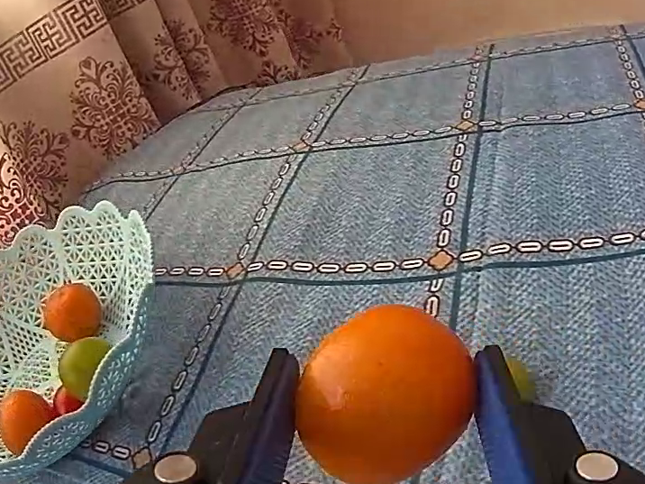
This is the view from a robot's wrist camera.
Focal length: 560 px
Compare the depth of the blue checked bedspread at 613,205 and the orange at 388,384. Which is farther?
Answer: The blue checked bedspread
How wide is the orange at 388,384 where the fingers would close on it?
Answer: 3.9 cm
